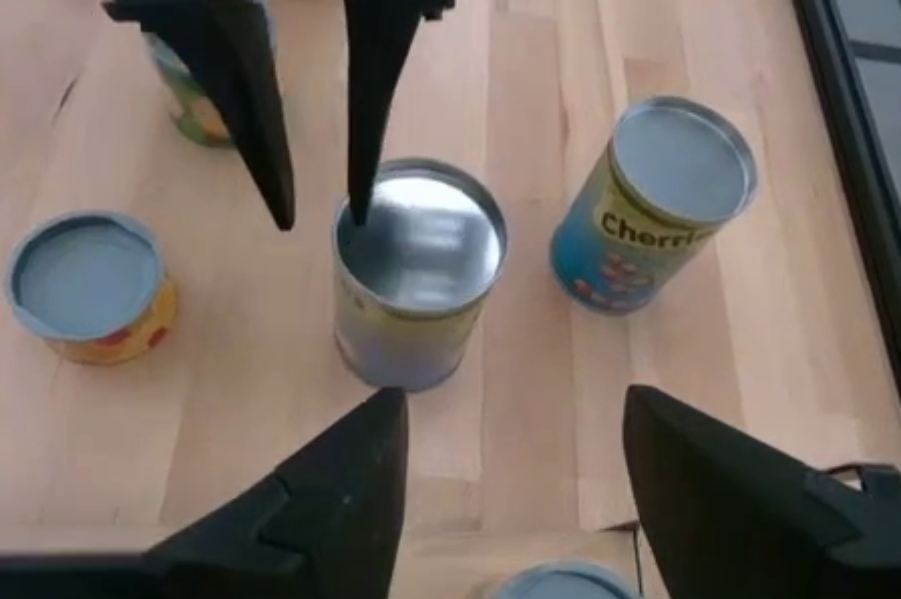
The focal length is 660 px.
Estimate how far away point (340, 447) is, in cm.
8.0
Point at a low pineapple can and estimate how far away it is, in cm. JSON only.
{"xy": [91, 284], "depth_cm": 28.8}
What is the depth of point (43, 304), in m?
0.280
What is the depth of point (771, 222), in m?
0.409
